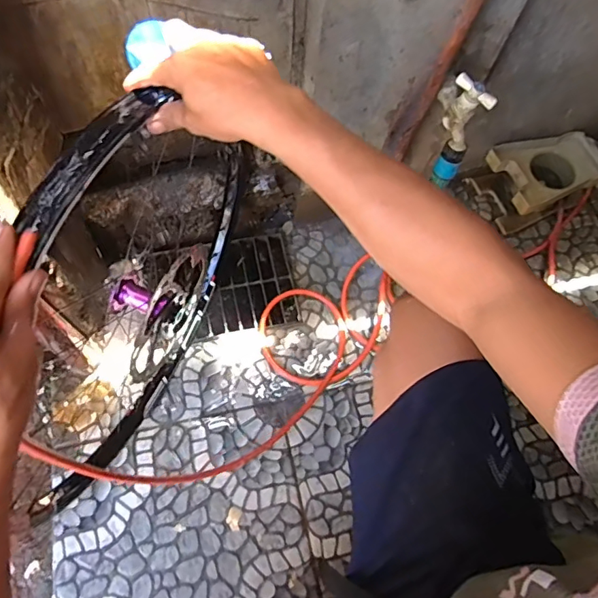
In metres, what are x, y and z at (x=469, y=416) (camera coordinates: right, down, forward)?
(0.196, 0.133, 0.586)

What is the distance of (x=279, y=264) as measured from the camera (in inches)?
40.17

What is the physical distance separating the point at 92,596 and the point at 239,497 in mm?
257

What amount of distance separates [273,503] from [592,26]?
0.965 meters

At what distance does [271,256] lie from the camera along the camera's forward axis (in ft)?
3.365

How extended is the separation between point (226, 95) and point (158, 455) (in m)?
0.668

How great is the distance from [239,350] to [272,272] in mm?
177

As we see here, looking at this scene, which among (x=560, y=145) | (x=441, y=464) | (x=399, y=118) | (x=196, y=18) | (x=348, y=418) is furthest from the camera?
(x=560, y=145)

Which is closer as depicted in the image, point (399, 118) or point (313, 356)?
point (399, 118)

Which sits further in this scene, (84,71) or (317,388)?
(317,388)

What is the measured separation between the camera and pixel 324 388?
926 mm

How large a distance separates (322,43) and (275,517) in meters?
0.739

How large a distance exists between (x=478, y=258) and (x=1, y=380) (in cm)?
34.6

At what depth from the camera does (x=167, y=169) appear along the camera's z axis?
0.873m

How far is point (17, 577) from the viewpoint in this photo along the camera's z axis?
2.603 ft

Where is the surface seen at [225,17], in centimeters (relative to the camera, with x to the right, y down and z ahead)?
(-10.2, -39.1, 64.2)

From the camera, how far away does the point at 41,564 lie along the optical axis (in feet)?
2.619

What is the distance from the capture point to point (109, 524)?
810 mm

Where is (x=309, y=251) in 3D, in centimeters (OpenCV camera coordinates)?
(2.1, -10.7, 103.9)

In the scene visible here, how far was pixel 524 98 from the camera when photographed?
94.0cm

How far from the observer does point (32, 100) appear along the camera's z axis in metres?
0.642

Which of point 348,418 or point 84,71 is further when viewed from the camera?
point 348,418

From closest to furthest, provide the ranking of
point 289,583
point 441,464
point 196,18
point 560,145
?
point 441,464, point 196,18, point 289,583, point 560,145
